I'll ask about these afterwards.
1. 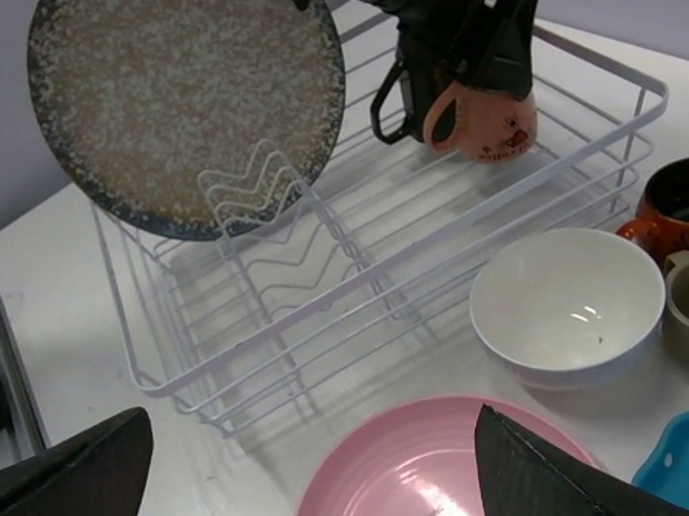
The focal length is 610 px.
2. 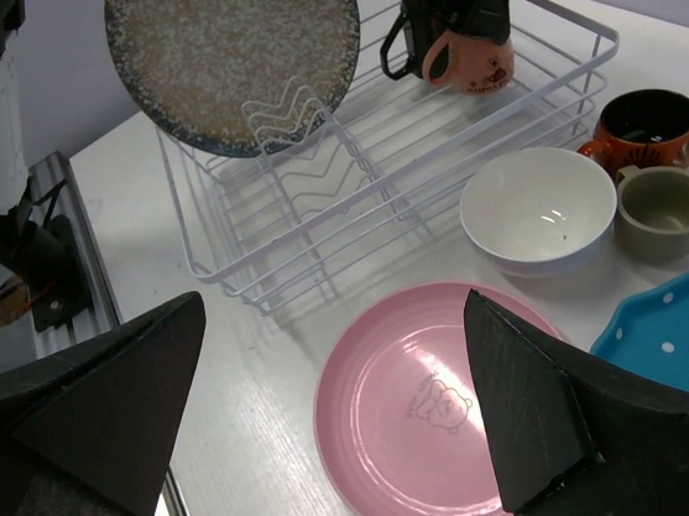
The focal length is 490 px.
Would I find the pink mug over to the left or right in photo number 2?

right

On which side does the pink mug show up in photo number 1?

right

